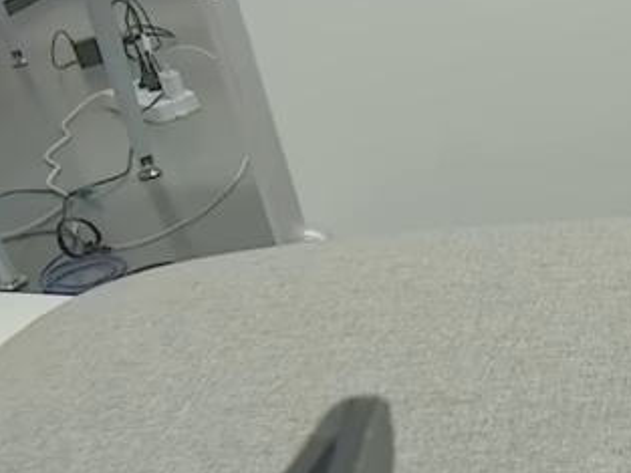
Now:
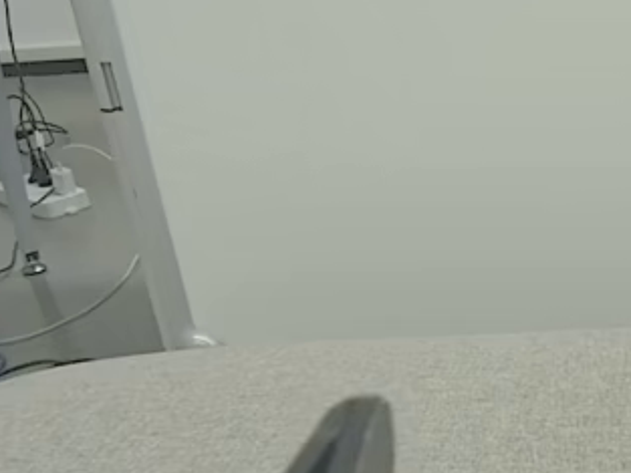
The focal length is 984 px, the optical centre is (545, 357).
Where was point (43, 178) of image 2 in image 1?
[152, 82]
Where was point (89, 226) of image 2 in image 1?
[199, 129]
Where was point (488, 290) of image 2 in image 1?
[611, 173]
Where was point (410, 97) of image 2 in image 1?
out of view
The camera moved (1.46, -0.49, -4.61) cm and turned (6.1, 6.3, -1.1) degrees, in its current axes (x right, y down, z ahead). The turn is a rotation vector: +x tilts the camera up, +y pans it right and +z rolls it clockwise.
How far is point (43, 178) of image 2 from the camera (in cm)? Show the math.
Same point in image 1: (152, 82)
Lens distortion: small
Without the rotation = (152, 82) rotated by (-6.1, -6.3, 1.1) degrees = (37, 172)
Shift in x = 37 - 43 = -6 px, too small to triangulate
Estimated depth ≈ 197.3 cm
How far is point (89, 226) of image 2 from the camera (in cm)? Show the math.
Same point in image 1: (199, 129)
Lens distortion: small
Without the rotation = (199, 129) rotated by (-6.1, -6.3, 1.1) degrees = (84, 222)
Shift in x = 84 - 89 = -5 px, too small to triangulate
Estimated depth ≈ 182.1 cm
